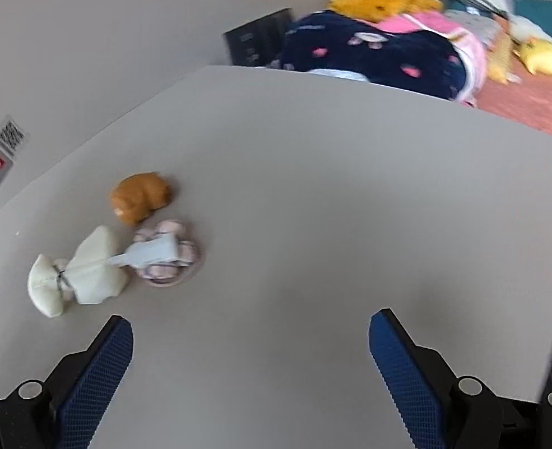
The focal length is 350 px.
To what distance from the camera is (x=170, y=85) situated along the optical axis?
45.6 cm

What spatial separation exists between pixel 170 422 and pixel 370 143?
23.9 cm

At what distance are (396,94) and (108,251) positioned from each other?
297 millimetres

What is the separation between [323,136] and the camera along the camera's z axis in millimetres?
284

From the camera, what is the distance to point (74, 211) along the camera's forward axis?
10.98 inches

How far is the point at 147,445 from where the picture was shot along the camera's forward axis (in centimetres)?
13.2

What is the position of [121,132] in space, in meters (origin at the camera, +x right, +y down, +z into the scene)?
(-0.185, -0.112, 0.376)

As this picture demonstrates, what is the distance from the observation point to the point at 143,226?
24.4 centimetres

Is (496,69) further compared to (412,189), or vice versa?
(496,69)

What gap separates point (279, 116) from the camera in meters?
0.32

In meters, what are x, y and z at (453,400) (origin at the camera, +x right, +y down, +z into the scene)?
(0.045, 0.043, 0.070)

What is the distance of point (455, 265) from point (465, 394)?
12.0 centimetres

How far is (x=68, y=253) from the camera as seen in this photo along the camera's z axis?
0.24 m

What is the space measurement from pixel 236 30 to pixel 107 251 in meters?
0.46

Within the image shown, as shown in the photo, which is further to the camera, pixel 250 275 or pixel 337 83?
pixel 337 83

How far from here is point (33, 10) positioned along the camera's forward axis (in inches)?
10.37

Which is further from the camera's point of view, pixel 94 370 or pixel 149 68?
pixel 149 68

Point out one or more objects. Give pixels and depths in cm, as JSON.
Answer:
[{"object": "white plush", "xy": [82, 275], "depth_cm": 18.7}, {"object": "brown plush", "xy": [141, 197], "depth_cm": 23.3}]
